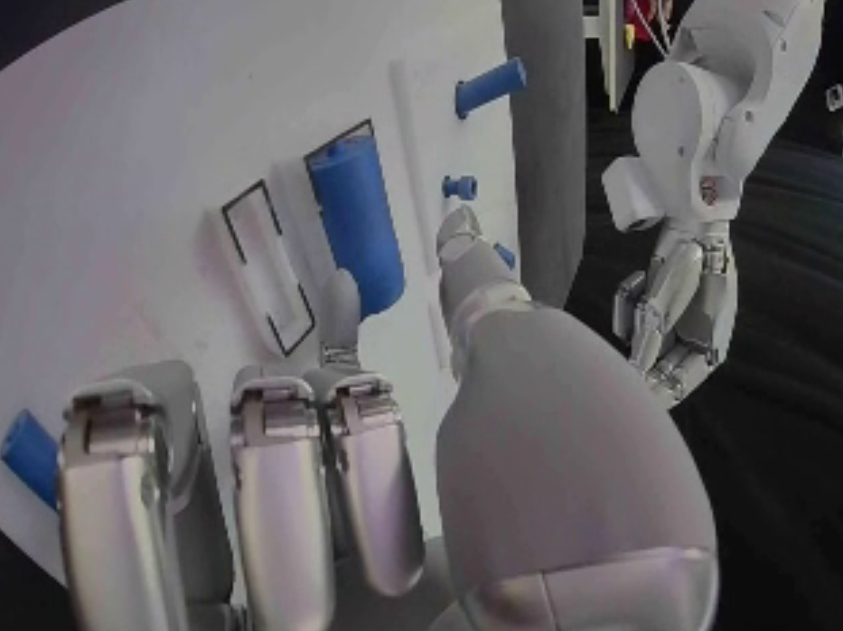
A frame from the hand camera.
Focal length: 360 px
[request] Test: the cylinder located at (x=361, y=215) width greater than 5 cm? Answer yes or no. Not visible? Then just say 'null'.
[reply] no
